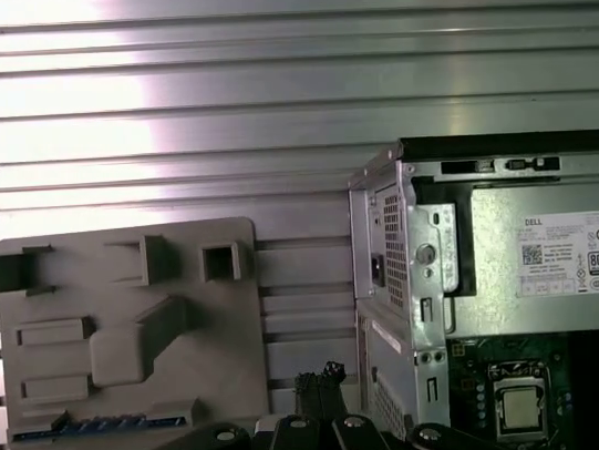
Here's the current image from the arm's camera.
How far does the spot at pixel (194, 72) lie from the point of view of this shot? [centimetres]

about 37.6 cm

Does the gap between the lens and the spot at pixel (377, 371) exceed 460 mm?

no

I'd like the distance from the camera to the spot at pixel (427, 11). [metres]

about 0.386 m

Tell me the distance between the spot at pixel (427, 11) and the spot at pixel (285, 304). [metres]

about 0.286 m

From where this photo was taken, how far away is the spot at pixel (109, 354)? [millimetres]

about 227 mm

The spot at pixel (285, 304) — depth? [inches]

about 14.8 in

